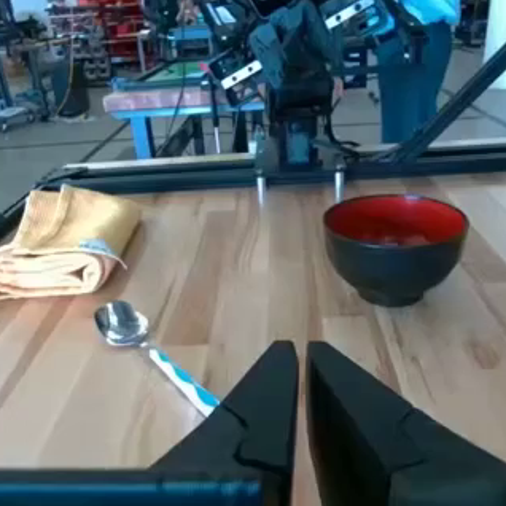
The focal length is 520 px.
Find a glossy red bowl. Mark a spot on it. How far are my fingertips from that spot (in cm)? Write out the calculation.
Where the fingertips would meet: at (309, 368), depth ≈ 11.0 cm
Glossy red bowl: at (393, 233), depth ≈ 46.4 cm
Ahead = object depth - fingertip depth = 46.4 - 11.0 = 35.4 cm
Right of the fingertips ≈ 10.9 cm
Down from the fingertips ≈ -6.0 cm
Straight-line distance = √(ahead² + right² + down²) = √(35.4² + 10.9² + (-6.0)²) = 37.5 cm
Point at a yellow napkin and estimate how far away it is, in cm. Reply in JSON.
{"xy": [58, 260], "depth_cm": 46.0}
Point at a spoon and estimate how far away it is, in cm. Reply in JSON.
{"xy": [121, 323], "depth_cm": 41.3}
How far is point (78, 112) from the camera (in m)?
5.693
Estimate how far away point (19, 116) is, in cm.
550.4
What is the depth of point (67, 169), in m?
0.798
